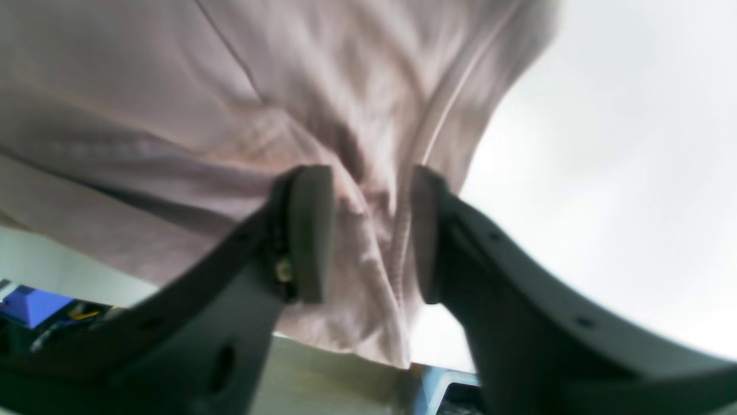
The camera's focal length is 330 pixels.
Please identify which of the spot at pixel (x=87, y=212) and the spot at pixel (x=723, y=122) is nearest the camera. -> The spot at pixel (x=87, y=212)
What depth would a depth sensor at the camera report for the spot at pixel (x=225, y=99)? -> Approx. 4.9in
Tell me the distance between the camera and the spot at pixel (x=570, y=18). -> Approx. 5.4in
Is the gap between the camera and the spot at pixel (x=368, y=164) smaller than 10in? Reply YES or NO. -> YES
Tell me the distance from the viewpoint to the spot at pixel (x=251, y=129). -> Approx. 5.0in
is the spot at pixel (x=393, y=176) closer than 4.2in to the camera
Reply YES or NO. -> NO
Distance, the spot at pixel (x=723, y=122) to the spot at pixel (x=251, y=129)? -> Approx. 8.8in
